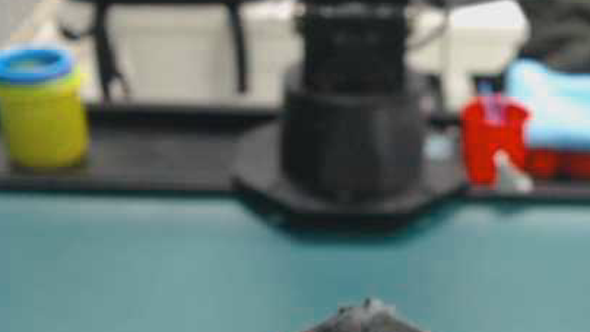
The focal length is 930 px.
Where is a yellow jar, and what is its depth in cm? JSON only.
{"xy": [37, 107], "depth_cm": 74.7}
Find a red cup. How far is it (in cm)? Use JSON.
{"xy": [492, 138], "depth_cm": 79.1}
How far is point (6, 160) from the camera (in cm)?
78.2
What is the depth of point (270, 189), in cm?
72.4
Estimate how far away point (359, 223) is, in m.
0.71
